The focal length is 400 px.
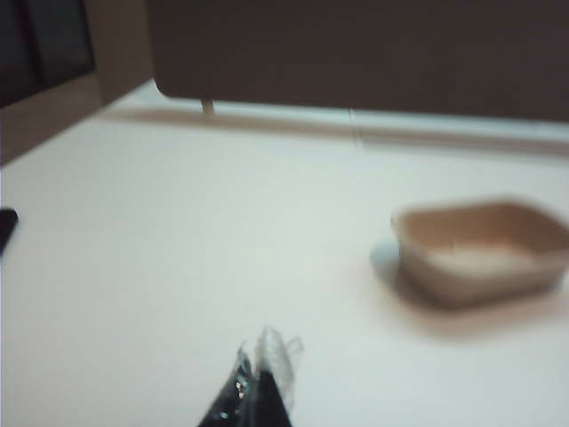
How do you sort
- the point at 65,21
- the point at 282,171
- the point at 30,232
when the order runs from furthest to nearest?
1. the point at 65,21
2. the point at 282,171
3. the point at 30,232

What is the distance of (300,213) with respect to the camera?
1.661 feet

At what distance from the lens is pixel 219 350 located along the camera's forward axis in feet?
1.032

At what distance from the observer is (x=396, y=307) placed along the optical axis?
1.201 ft

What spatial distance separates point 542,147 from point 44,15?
111.93 inches

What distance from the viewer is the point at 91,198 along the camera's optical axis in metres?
0.519

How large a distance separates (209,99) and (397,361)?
679mm

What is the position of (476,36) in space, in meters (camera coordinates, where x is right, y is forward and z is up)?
(0.330, 0.725, 0.318)

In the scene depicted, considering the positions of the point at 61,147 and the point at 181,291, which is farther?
the point at 61,147

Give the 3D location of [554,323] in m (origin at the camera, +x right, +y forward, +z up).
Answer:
(0.232, 0.358, -0.096)

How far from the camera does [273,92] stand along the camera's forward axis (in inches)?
32.13

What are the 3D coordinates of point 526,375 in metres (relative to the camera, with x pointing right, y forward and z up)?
(0.179, 0.309, -0.123)

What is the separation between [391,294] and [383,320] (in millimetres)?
38

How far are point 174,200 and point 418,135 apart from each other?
0.504 meters

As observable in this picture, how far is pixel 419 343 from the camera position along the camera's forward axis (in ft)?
1.086

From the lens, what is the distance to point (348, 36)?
745mm

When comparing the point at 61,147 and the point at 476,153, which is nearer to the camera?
the point at 61,147

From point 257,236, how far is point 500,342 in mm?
258

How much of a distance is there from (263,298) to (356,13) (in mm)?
578

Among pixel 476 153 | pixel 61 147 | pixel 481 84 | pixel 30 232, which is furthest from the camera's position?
pixel 481 84

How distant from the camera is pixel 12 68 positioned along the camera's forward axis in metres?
2.437

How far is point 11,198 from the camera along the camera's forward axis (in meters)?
0.510
